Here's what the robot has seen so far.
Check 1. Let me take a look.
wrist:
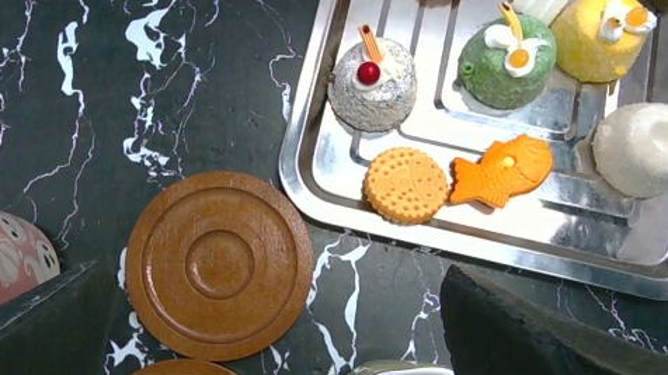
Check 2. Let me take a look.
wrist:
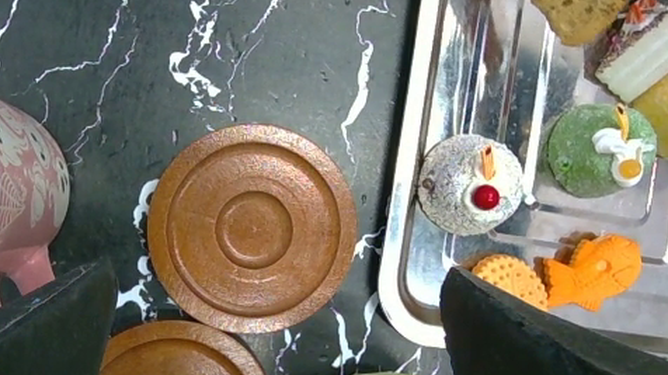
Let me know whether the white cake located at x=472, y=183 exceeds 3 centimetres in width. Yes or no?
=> yes
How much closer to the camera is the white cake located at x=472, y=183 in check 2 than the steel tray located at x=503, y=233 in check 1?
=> 4.6 centimetres
